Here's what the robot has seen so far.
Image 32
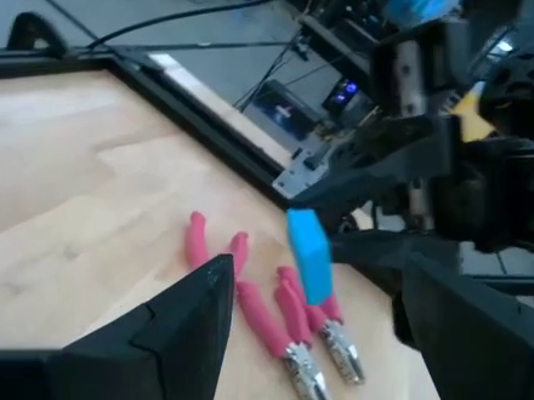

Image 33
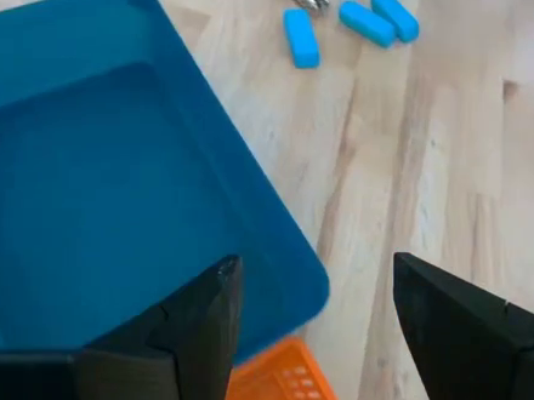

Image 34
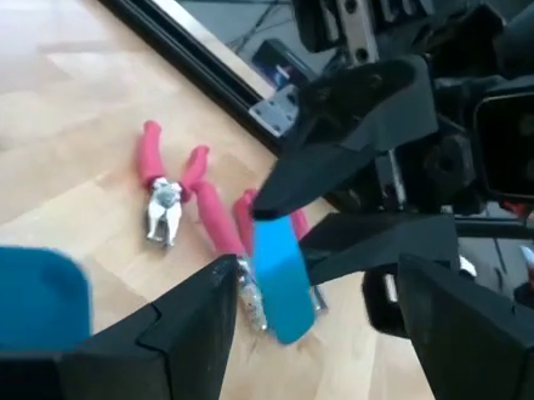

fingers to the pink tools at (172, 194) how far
roughly 23 centimetres
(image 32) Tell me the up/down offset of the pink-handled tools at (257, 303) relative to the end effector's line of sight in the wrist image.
down by 16 centimetres
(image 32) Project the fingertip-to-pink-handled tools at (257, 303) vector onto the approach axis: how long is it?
roughly 20 centimetres
